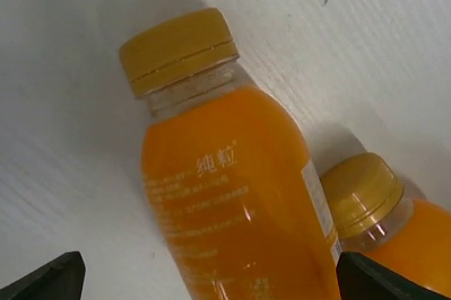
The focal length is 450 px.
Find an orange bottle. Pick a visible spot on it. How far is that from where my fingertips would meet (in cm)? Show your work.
Where the fingertips would meet: pixel (208, 263), depth ≈ 14.9 cm
Orange bottle: pixel (233, 187), depth ≈ 13.5 cm
Forward = object depth - fingertip depth = 13.5 - 14.9 = -1.4 cm
Right of the fingertips ≈ 0.8 cm
Down from the fingertips ≈ -2.5 cm
Total distance = √(forward² + right² + down²) = √((-1.4)² + 0.8² + (-2.5)²) = 3.0 cm
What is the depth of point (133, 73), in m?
0.142
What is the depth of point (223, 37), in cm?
14.4
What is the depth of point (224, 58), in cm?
14.3
